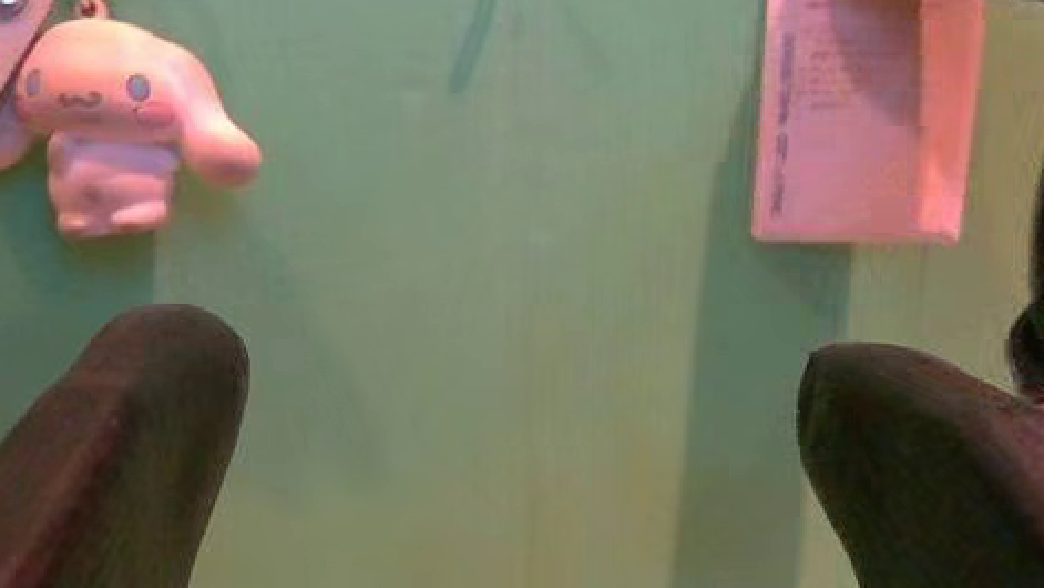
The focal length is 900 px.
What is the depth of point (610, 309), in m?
0.217
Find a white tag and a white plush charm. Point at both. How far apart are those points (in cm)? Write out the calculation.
White tag: at (872, 78), depth ≈ 22.5 cm
White plush charm: at (123, 103), depth ≈ 15.1 cm
Gap in the image plane ≈ 16.2 cm
Depth gap = 22.5 - 15.1 = 7.4 cm
Straight-line distance = √(gap in the image plane² + depth gap²) = √(16.2² + 7.4²) = 17.8 cm
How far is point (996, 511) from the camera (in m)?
0.069
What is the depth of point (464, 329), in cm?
20.6
